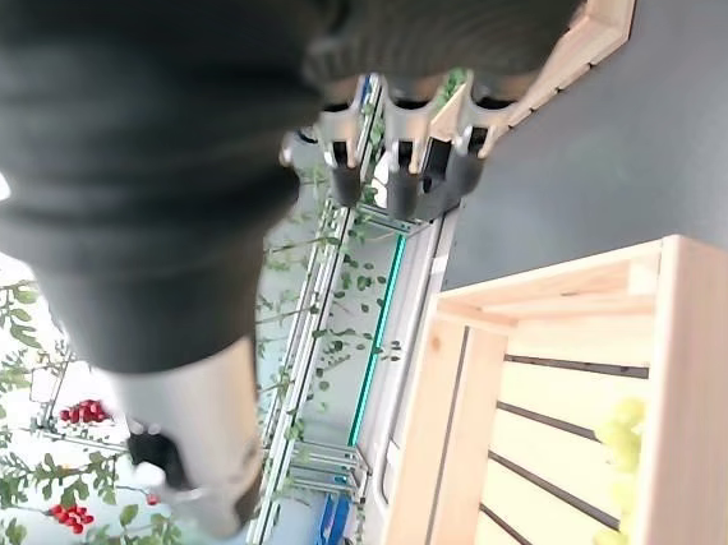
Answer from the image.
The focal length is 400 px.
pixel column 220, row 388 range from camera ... 8.5 centimetres.
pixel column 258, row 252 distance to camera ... 7.6 centimetres.
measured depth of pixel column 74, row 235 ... 6.1 centimetres.
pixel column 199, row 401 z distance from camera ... 8.4 centimetres.
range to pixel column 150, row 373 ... 7.8 centimetres.
